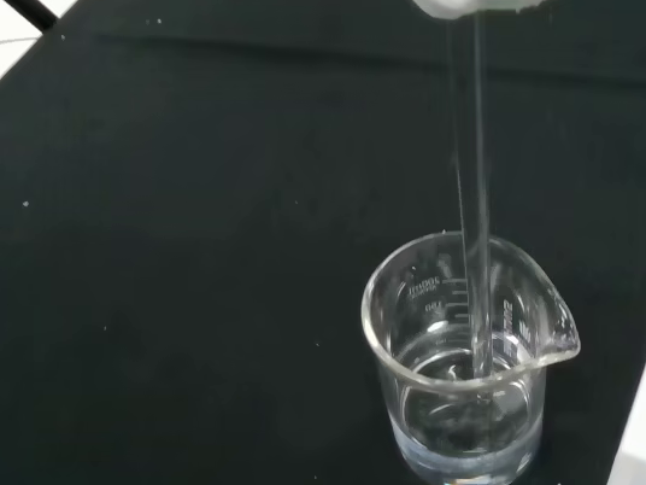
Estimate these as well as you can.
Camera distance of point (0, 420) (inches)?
15.0 inches
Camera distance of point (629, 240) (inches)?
15.1 inches
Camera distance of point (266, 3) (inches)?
23.3 inches
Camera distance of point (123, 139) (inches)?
20.2 inches
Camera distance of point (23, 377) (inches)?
15.6 inches
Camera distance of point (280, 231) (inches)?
17.0 inches
